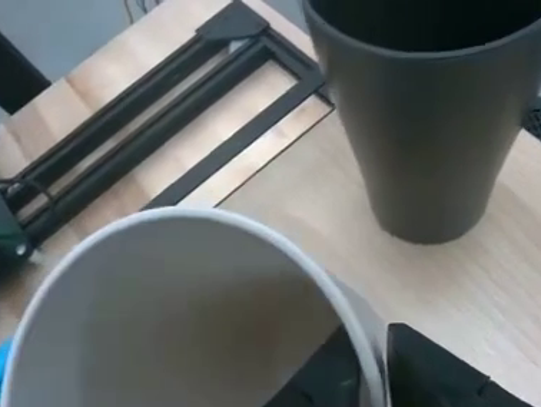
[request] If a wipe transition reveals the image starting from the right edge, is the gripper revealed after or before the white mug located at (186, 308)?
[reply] Before.
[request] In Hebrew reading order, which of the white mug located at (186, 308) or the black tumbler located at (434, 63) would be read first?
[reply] The black tumbler.
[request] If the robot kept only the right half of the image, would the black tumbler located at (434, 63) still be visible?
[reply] Yes.
